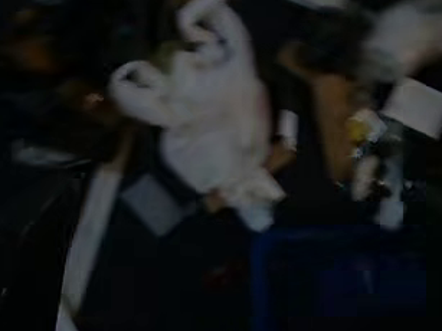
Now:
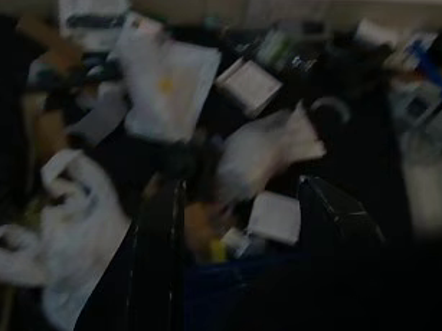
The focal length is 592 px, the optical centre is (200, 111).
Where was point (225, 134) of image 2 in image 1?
[377, 8]
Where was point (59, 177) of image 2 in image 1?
[196, 24]
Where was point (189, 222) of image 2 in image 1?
[323, 93]
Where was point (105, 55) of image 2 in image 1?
out of view
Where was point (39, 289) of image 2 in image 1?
[160, 130]
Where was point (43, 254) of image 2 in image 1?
[170, 96]
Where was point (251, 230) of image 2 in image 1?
[387, 114]
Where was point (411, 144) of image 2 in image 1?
out of view
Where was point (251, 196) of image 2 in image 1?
[393, 79]
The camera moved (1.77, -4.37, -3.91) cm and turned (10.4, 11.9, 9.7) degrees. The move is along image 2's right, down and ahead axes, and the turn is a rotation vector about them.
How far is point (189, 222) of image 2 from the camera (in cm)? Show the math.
Same point in image 1: (323, 93)
Lens distortion: small
With the camera's turn undone = (323, 93) rotated by (-10.4, -11.9, -9.7) degrees = (203, 190)
Shift in y = 190 − 222 = -32 px
Pixels from centre = 190 − 111 = 79 px
Depth = (focal length × move down − pixels from centre × move ahead) / shift = (592 × (-4.37) − 79 × (-3.91)) / (-32) = (-2587.04 − (-308.89)) / (-32) = -2278.15 / (-32) = 71.2 cm
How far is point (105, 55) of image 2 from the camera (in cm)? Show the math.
Same point in image 1: out of view, so can't triangulate
Depth ≈ 86.1 cm
